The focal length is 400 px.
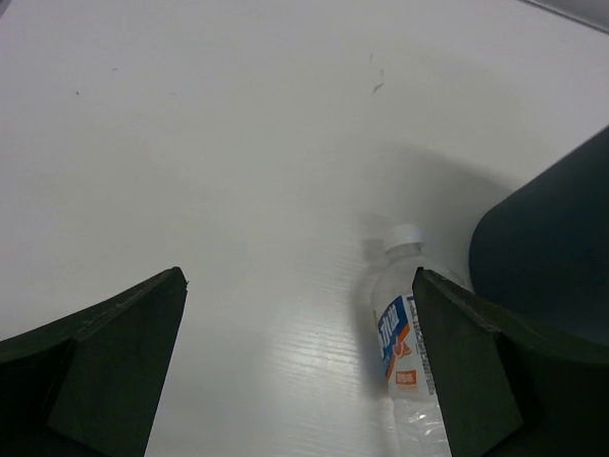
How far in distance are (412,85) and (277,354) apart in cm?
31.1

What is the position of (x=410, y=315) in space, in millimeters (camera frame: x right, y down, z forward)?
(74, 61, 277)

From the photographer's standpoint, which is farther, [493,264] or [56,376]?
[493,264]

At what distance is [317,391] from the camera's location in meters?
0.30

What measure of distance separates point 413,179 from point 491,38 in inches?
9.44

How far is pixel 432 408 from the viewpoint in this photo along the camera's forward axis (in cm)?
26.3

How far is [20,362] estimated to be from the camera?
0.07m

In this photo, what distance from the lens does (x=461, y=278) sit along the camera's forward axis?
0.34 meters

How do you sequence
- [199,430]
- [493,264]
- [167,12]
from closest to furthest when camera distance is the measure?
[199,430] → [493,264] → [167,12]

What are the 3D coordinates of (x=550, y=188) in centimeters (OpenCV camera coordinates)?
(17.7, -2.9, 28.1)

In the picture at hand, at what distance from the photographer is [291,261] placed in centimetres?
33.5

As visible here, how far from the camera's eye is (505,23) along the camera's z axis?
49.4 cm

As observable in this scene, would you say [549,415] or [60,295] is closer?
[549,415]

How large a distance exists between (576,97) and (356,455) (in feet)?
1.57

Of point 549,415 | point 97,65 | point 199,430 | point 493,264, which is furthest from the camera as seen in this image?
point 97,65

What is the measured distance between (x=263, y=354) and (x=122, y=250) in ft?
0.44

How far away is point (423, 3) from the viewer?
475 millimetres

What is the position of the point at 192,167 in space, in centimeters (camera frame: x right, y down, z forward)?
(-9.6, -5.2, 34.4)

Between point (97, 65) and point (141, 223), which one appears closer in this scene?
point (141, 223)

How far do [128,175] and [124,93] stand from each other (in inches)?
3.20

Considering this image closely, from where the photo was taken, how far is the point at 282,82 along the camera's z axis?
393 mm

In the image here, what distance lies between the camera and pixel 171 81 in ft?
1.21

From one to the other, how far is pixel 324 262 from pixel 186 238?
0.379 ft
